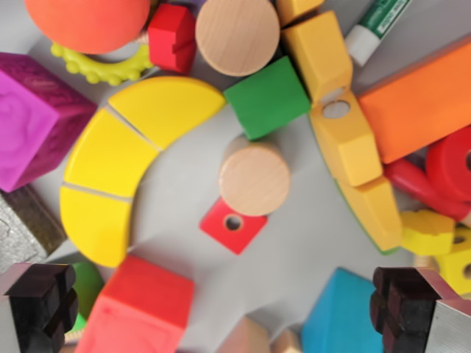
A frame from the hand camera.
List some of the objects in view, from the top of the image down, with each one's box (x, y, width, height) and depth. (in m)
green and white tube: [345, 0, 66, 66]; 0.213 m
red block with hole: [148, 4, 48, 70]; 0.196 m
yellow curved block: [282, 11, 71, 95]; 0.188 m
orange rectangular block: [358, 41, 113, 122]; 0.220 m
yellow-green teething ring: [51, 43, 102, 43]; 0.219 m
magenta block: [0, 53, 96, 139]; 0.196 m
green block: [224, 56, 87, 84]; 0.210 m
yellow curved block: [109, 76, 116, 73]; 0.214 m
yellow curved block: [310, 91, 72, 95]; 0.203 m
yellow curved block: [64, 109, 94, 89]; 0.222 m
red block with hole: [426, 126, 45, 75]; 0.225 m
wooden cylinder: [219, 137, 72, 79]; 0.211 m
yellow curved block: [338, 176, 64, 76]; 0.214 m
yellow curved block: [60, 186, 72, 81]; 0.238 m
red block with hole: [199, 199, 69, 55]; 0.262 m
yellow curved block: [400, 210, 55, 46]; 0.234 m
red block with hole: [76, 255, 118, 98]; 0.227 m
blue block: [301, 268, 82, 85]; 0.253 m

